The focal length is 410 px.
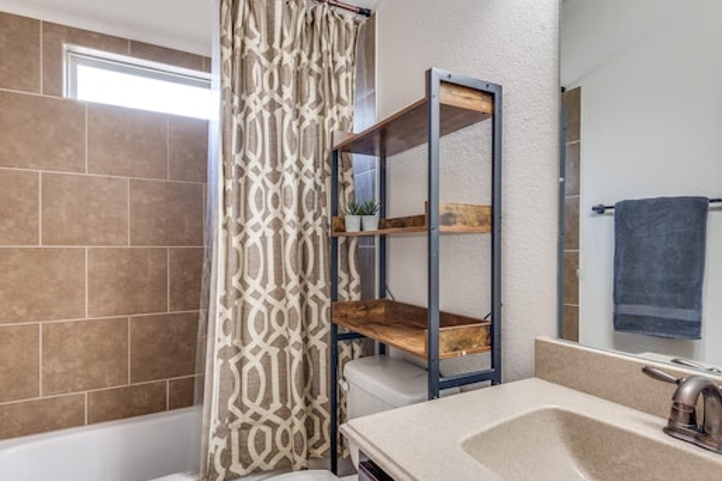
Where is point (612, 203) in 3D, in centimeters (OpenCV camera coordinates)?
(59, -9, 96)

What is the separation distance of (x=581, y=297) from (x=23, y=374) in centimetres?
222

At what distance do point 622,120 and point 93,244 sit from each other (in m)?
2.11

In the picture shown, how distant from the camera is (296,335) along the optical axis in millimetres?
1618

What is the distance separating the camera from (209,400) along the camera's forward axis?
4.87ft

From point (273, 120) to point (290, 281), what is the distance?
0.63 meters

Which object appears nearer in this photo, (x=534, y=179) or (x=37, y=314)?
(x=534, y=179)

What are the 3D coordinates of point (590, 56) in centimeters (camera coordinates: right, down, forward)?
(55, -44, 99)

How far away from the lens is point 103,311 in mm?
1951

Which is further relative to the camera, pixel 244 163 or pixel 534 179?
pixel 244 163

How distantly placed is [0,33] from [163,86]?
62cm

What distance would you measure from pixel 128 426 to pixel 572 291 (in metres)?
1.97

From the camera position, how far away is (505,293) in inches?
45.3

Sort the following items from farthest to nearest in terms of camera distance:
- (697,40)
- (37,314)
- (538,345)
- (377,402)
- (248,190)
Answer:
(37,314) > (248,190) > (377,402) > (538,345) > (697,40)

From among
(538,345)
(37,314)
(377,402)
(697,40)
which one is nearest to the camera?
(697,40)

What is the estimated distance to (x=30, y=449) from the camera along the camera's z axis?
1.71 metres

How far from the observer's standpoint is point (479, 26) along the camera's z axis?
49.9 inches

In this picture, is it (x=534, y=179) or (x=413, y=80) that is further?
(x=413, y=80)

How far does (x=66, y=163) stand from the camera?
1.89m

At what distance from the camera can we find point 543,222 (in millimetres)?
1074

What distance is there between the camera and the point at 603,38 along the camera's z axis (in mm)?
967

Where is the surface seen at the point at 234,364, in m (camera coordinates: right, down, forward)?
(-0.46, 0.46, 1.52)

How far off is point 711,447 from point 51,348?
2303 mm
